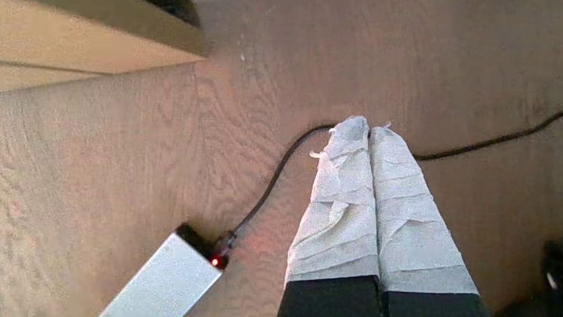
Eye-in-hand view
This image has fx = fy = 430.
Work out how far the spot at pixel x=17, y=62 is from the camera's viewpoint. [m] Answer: 0.486 metres.
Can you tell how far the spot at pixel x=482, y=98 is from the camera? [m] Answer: 0.674 metres.
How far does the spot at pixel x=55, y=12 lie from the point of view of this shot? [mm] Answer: 314 millimetres.
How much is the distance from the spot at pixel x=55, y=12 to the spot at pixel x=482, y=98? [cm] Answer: 60.6 centimetres.
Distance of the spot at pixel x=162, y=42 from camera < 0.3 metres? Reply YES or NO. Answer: NO.
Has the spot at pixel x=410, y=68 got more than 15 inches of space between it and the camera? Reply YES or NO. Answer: YES.
